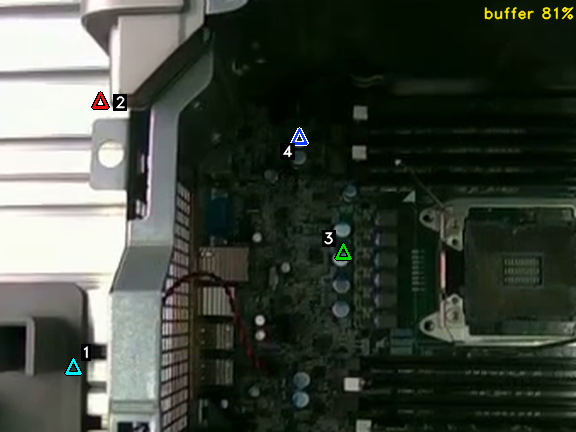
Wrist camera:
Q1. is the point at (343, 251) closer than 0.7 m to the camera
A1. Yes.

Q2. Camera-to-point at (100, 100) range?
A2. 0.390 m.

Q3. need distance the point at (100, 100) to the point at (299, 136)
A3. 0.122 m.

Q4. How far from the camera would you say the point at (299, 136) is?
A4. 0.351 m.

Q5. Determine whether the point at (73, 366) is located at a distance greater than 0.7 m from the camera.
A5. No.

